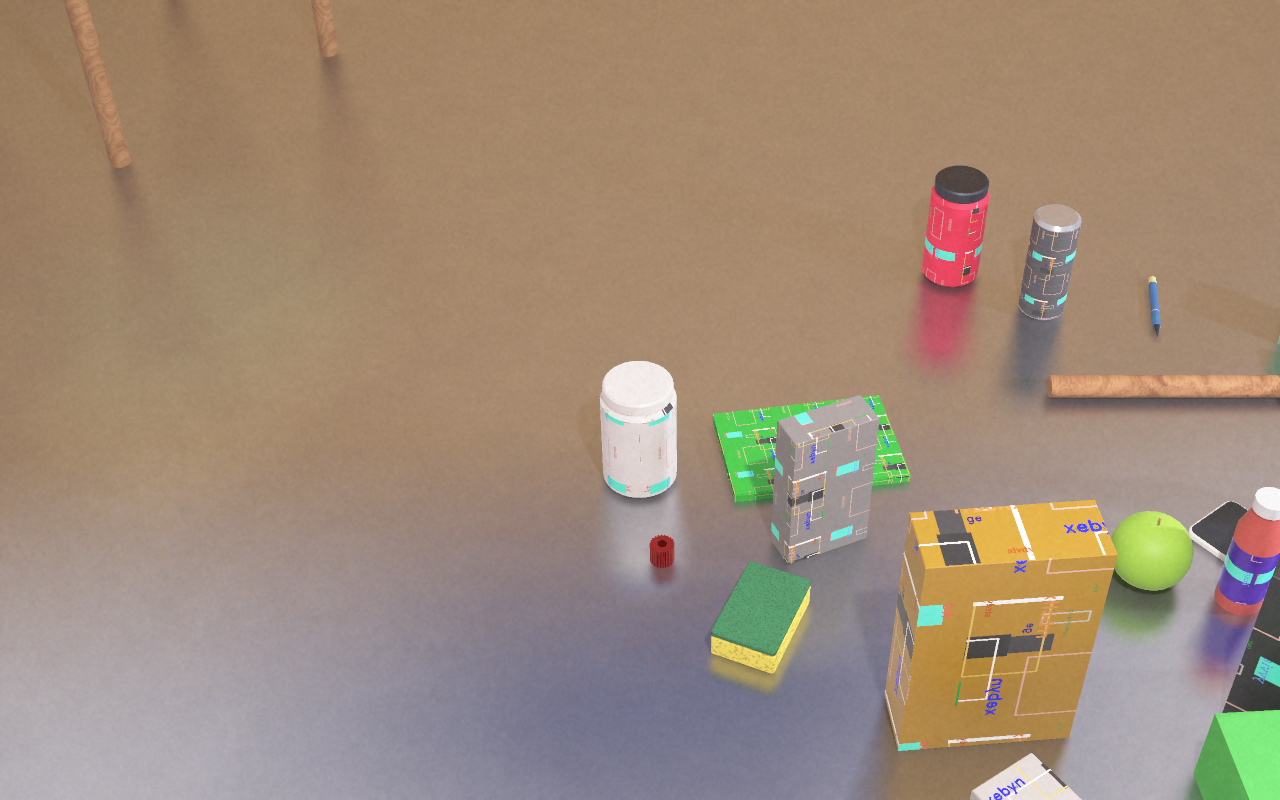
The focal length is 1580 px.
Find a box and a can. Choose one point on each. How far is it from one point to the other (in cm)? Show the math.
Box: pixel (996, 622), depth ≈ 129.5 cm
Can: pixel (1049, 261), depth ≈ 179.4 cm
Offset in the image plane ≈ 38.2 cm
Depth offset = 179.4 - 129.5 = 49.9 cm
Distance = sqrt(offset in the image plane^2 + depth offset^2) = sqrt(38.2^2 + 49.9^2) = 62.8 cm
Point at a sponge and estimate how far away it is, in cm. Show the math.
Position in the image: (760, 617)
Edges: (728, 600), (793, 633)
Apparent size = sqrt((793 - 728)^2 + (633 - 600)^2) = 73 px
Real size ≈ 7.0 cm
Depth = focal length * real size / apparent size = 1580 * 7.0 / 73 = 151.5 cm
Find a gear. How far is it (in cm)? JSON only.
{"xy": [662, 551], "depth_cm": 155.8}
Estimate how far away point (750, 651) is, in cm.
146.1
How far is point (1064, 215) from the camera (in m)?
1.782
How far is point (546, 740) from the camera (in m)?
1.419
